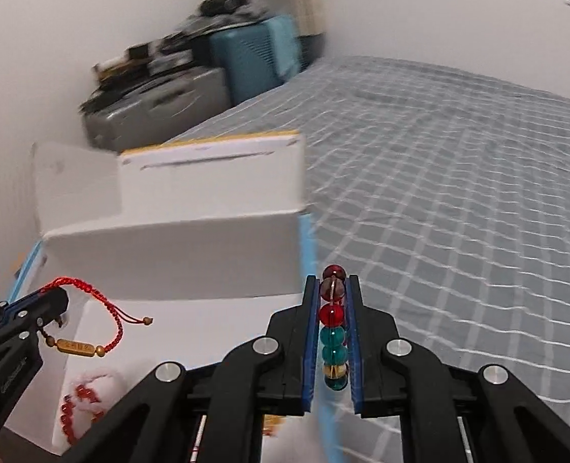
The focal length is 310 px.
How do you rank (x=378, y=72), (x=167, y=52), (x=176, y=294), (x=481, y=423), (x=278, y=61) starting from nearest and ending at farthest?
(x=481, y=423) → (x=176, y=294) → (x=167, y=52) → (x=378, y=72) → (x=278, y=61)

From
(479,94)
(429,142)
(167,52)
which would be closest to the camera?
(429,142)

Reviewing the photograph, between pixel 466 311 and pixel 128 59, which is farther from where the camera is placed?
pixel 128 59

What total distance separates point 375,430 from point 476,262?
0.853 ft

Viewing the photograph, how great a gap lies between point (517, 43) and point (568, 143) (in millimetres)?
429

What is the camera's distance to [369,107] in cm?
83.6

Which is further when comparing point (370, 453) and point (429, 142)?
point (429, 142)

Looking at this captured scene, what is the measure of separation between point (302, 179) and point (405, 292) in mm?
260

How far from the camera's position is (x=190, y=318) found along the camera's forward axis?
355mm

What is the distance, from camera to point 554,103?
0.665 m

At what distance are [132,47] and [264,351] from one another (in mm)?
1053

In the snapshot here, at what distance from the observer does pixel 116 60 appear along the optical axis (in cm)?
77.7

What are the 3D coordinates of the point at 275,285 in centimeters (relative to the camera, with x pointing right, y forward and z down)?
(-1.1, 35.5, 6.1)

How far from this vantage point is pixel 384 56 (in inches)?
41.46

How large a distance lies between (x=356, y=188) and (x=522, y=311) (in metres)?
0.340

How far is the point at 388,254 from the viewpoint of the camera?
0.396 m

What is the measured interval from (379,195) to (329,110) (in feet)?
1.427

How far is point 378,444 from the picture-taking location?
0.736ft

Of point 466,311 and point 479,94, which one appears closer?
point 466,311

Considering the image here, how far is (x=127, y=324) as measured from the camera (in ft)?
1.165

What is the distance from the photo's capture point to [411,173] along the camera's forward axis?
0.557 meters

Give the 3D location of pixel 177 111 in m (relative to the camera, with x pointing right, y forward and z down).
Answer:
(-0.328, 0.838, -0.341)

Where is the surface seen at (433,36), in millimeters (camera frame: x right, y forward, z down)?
(516, 884, -713)
